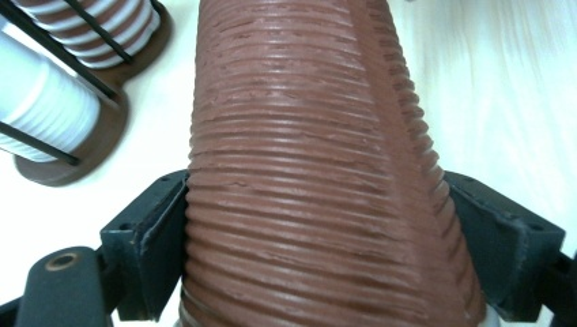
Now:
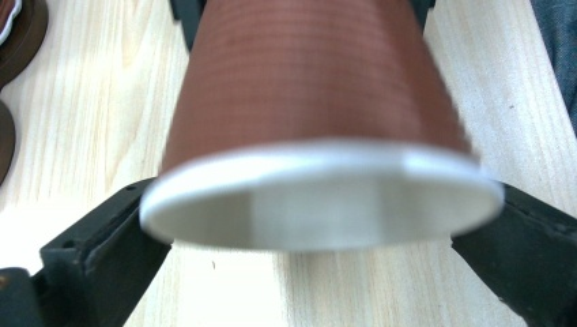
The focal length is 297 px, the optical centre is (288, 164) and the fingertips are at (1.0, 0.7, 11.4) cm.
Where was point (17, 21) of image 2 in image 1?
[152, 36]
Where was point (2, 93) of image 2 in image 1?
[126, 86]
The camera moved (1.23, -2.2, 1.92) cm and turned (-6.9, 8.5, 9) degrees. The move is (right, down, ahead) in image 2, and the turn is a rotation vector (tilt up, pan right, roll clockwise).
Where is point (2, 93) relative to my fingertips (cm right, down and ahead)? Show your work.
Same point in image 1: (126, 86)
Lens distortion: small
Corrected for the turn = (126, 86) rotated by (6.9, -8.5, -9) degrees = (40, 70)
Parallax in x = 40 - 2 = 38 px
Pixels from centre = 40 - 288 = -248 px
Depth = (focal length × move right - pixels from centre × move ahead) / parallax = (297 × 1.23 - (-248) × 1.92) / 38 = (365.31 - (-476.16)) / 38 = 841.47 / 38 = 22.1 cm
Right of the camera ≈ -21.6 cm
Down from the camera ≈ -5.3 cm
From the fingertips = (right, down, depth) - fingertips = (-21.6, -5.3, 22.1) - (1.0, 0.7, 11.4) = (-22.6, -6.0, 10.7) cm
If I closed now, would that point be between the fingertips? no
